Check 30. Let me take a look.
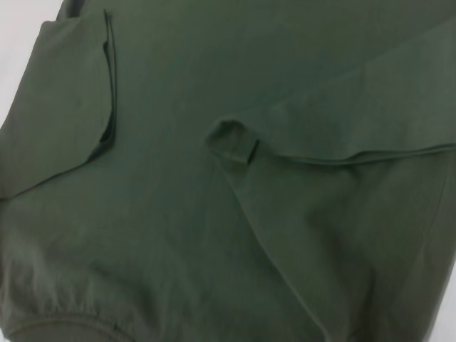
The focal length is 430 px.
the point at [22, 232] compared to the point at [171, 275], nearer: point at [171, 275]
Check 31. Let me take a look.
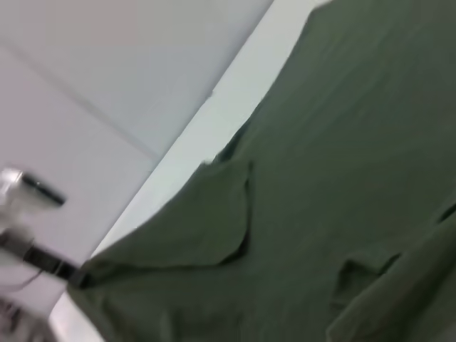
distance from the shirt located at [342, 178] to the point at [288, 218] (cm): 7.2
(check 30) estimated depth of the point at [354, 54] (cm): 28.9
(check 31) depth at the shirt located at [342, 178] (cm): 44.1
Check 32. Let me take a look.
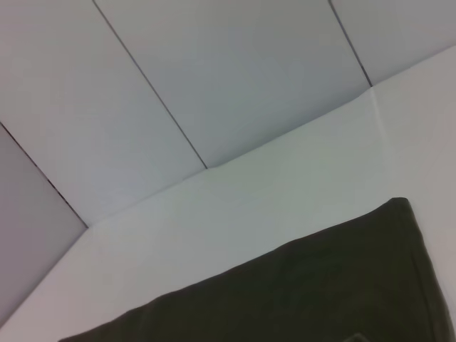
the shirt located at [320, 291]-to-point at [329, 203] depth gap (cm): 14.4
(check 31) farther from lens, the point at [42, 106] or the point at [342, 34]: point at [42, 106]
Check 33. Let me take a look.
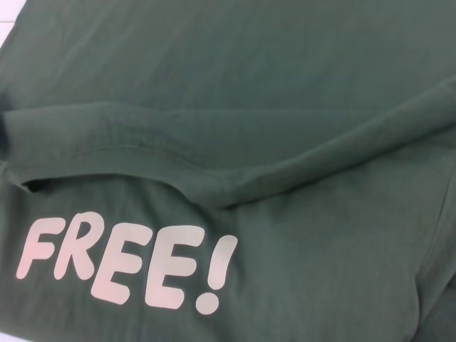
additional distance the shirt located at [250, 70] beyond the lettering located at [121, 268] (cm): 4.4
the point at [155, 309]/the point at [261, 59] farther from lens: point at [261, 59]
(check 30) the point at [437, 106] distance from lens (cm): 24.7
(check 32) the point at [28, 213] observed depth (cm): 106.7
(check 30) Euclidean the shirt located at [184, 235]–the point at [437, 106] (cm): 17.8
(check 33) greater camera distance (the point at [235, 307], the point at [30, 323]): point at [30, 323]
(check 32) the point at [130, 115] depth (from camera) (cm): 100.4
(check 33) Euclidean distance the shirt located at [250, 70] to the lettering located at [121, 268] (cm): 17.5
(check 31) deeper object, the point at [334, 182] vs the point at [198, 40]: point at [198, 40]
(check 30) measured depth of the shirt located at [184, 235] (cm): 29.9
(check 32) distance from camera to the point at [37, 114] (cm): 105.7
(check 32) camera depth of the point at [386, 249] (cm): 42.2
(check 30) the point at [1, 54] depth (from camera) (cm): 57.7
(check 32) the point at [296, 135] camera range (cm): 89.1
